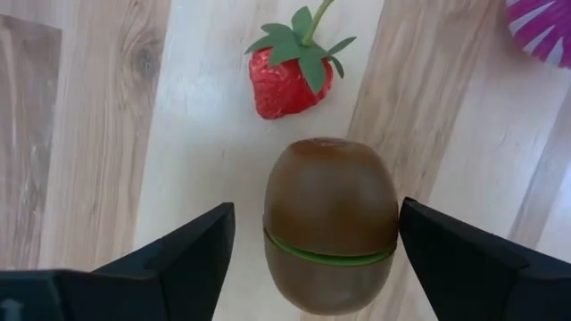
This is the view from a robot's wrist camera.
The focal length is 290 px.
The camera is separated from the kiwi @ (329,224) by 9 cm.
Along the camera's viewing axis, pixel (212,300) is 9 cm out.
Measured from the camera, the farther of pixel (332,147) and pixel (467,68) is pixel (467,68).
